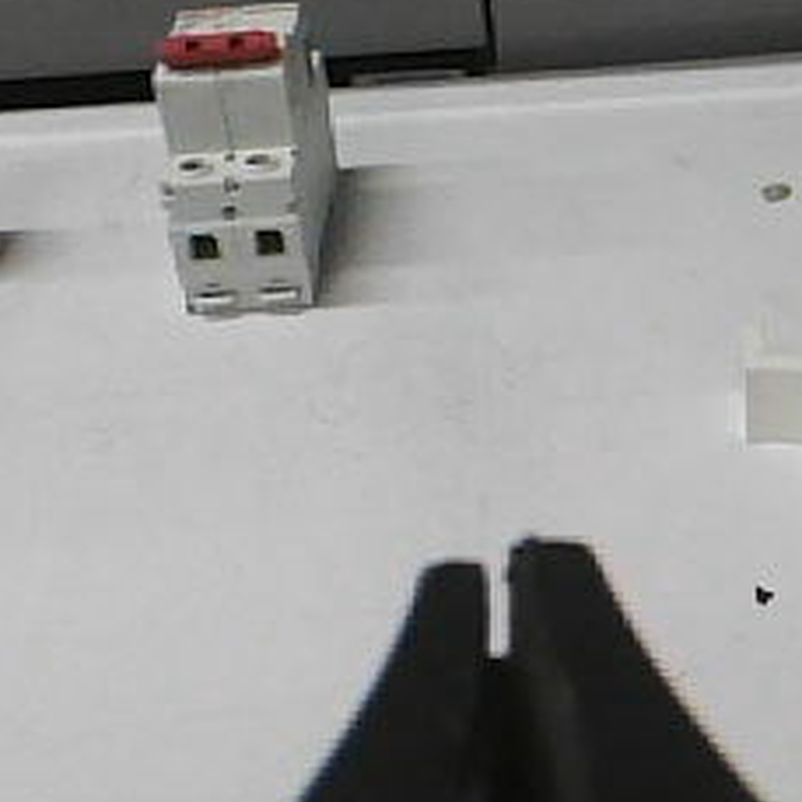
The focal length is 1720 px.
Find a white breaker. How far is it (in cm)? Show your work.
Position in the image: (239, 82)
Edge pixels: (237, 9), (258, 309)
Apparent size = sqrt((258 - 237)^2 + (309 - 9)^2) = 301 px
True size ≈ 8.2 cm
Depth = focal length * true size / apparent size = 1720 * 8.2 / 301 = 46.9 cm
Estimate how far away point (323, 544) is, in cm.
38.6
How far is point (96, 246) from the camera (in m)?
0.510
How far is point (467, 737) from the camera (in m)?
0.088
